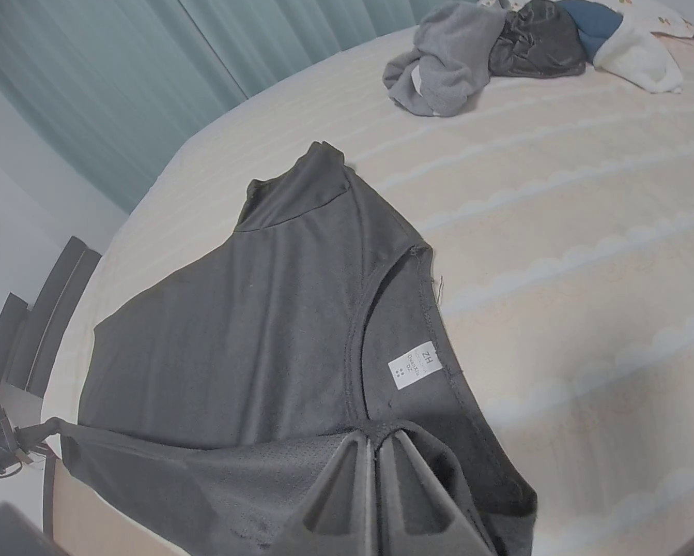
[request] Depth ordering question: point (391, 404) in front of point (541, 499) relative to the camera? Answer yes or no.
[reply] no
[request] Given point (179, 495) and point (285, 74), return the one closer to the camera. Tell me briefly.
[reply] Should be point (179, 495).
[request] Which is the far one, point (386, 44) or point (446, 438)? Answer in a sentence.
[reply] Point (386, 44) is deeper.
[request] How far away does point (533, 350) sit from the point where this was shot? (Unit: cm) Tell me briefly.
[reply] About 13.4 cm from the camera.
